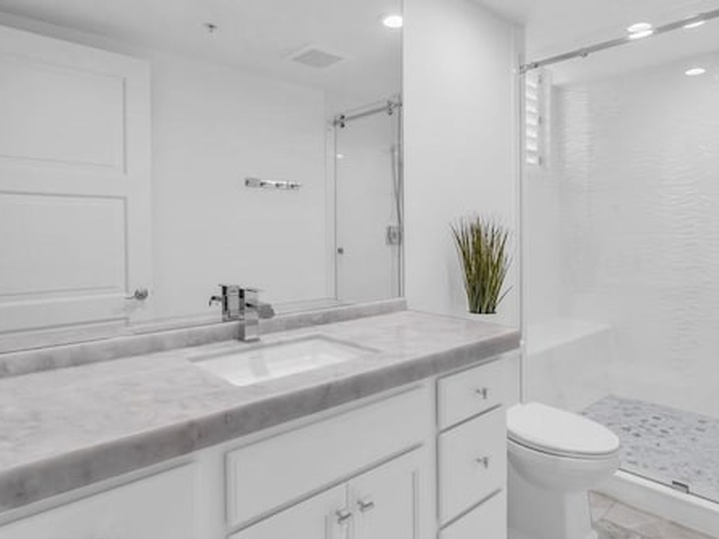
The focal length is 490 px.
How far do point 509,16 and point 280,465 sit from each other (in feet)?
7.55

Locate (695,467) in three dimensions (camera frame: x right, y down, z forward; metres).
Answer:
(1.60, 0.94, 2.23)

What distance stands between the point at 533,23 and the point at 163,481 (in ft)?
8.35

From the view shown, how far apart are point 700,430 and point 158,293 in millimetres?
2741

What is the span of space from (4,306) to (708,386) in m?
3.12

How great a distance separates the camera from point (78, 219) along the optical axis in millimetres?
1302

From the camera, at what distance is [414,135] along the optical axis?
1.98 metres

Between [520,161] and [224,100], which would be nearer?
[224,100]

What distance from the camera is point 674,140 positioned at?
2.57m

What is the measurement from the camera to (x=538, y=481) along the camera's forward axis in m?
1.82

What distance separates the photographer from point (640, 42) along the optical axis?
237 cm

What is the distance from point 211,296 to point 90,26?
0.77 meters

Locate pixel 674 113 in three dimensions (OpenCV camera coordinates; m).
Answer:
(1.80, -0.89, 2.56)

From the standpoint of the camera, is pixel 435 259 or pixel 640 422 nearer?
pixel 435 259

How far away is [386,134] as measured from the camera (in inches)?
75.6

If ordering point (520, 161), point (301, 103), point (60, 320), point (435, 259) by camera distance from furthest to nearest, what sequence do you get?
1. point (520, 161)
2. point (435, 259)
3. point (301, 103)
4. point (60, 320)

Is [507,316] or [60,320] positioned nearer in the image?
[60,320]

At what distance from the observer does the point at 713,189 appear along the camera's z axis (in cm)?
244

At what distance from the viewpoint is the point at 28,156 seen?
1.23 metres

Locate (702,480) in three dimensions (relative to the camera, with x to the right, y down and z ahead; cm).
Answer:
(156, 96, 213)

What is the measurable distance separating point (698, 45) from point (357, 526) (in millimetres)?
2726

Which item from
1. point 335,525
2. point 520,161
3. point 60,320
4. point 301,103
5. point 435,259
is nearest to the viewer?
point 335,525

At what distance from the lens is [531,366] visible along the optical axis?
2548 mm
